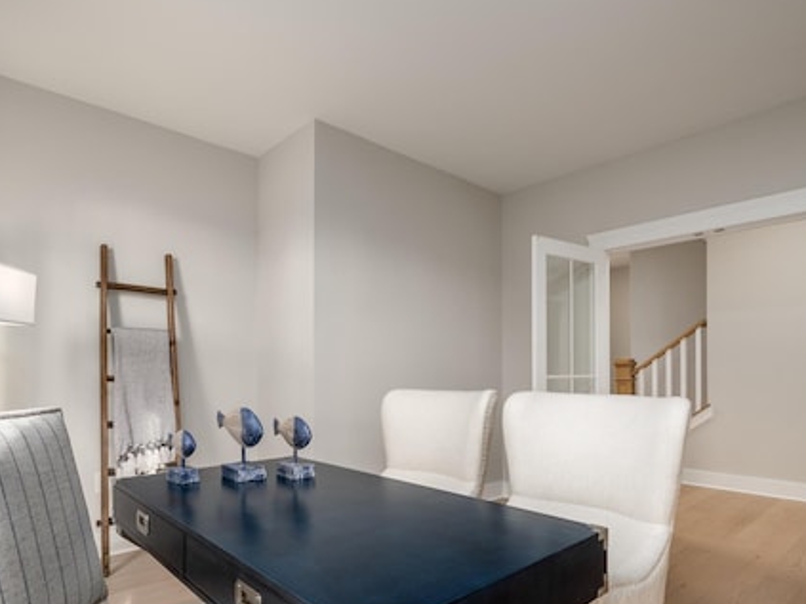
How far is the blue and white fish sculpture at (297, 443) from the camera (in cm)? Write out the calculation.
Edge pixels: (291, 415), (296, 482)
Physical span ≈ 20.6 cm
Span in the image = sqrt((296 - 291)^2 + (482 - 415)^2) = 67 px
Focal length ≈ 510 px
Depth = focal length * physical span / span in the image = 510 * 20.6 / 67 = 156.8 cm
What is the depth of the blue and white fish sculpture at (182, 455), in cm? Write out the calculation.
Edge pixels: (179, 430), (184, 487)
Physical span ≈ 16.9 cm
Span in the image = sqrt((184 - 179)^2 + (487 - 430)^2) = 57 px
Depth = focal length * physical span / span in the image = 510 * 16.9 / 57 = 151.2 cm
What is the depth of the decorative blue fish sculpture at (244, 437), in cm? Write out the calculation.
Edge pixels: (239, 407), (246, 483)
Physical span ≈ 23.2 cm
Span in the image = sqrt((246 - 239)^2 + (483 - 407)^2) = 76 px
Depth = focal length * physical span / span in the image = 510 * 23.2 / 76 = 155.7 cm
